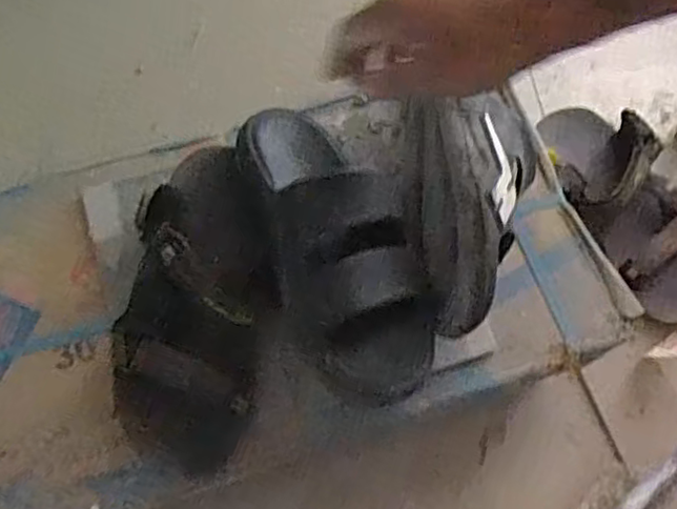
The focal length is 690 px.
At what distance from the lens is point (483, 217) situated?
1.652 feet

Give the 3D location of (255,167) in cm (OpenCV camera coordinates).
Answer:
(-6.7, -7.0, 56.2)

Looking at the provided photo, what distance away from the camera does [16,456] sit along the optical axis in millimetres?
554

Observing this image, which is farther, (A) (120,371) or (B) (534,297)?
(B) (534,297)

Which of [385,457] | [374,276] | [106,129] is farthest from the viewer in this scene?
[106,129]

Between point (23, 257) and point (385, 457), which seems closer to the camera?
point (23, 257)

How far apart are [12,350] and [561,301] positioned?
473mm

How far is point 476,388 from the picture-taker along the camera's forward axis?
1.917ft

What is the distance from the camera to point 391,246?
516mm

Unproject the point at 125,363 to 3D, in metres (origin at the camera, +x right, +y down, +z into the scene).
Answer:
(-0.158, 0.081, 0.514)

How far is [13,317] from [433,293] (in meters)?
0.36

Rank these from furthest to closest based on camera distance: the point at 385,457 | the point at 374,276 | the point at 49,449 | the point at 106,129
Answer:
the point at 106,129
the point at 385,457
the point at 49,449
the point at 374,276

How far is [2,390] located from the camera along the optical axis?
57.3 centimetres

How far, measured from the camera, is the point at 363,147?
2.097 feet

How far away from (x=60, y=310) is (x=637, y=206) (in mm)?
595

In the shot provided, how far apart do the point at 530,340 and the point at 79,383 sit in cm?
38.1

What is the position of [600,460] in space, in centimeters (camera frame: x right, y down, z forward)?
(27.1, 21.2, 71.6)

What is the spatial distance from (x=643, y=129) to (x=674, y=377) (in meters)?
0.28

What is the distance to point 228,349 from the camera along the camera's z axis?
0.52m

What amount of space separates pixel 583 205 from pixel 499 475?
30.5 cm

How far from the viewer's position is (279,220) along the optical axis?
53.1cm

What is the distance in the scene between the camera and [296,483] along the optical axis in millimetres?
671
